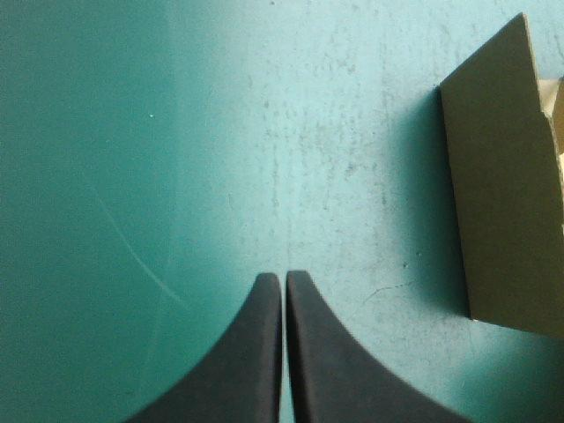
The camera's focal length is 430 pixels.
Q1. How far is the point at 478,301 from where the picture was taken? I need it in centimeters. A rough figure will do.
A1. roughly 29 centimeters

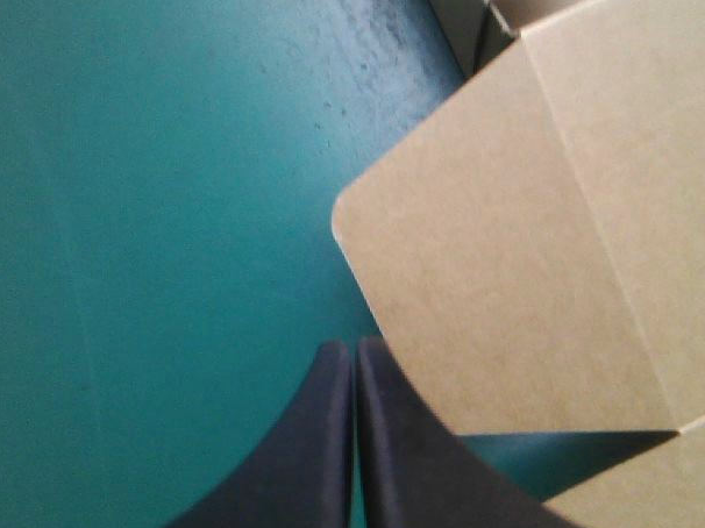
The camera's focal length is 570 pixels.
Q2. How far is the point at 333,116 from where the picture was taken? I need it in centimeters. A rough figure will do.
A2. roughly 31 centimeters

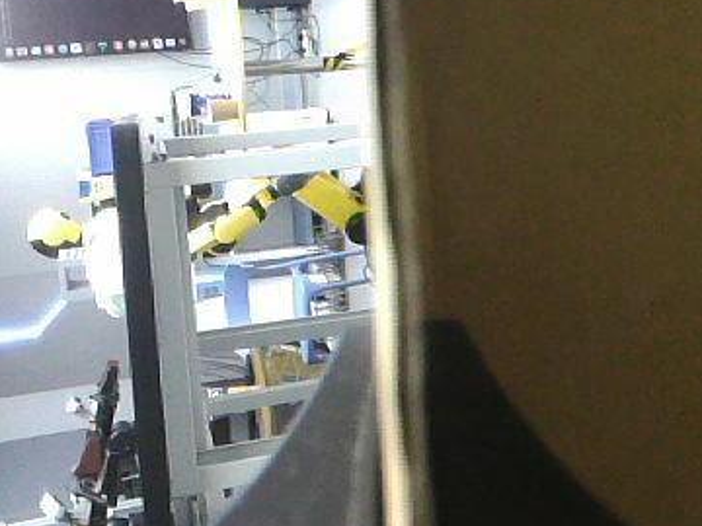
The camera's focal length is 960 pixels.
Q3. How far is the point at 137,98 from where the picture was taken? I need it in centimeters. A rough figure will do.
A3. roughly 634 centimeters

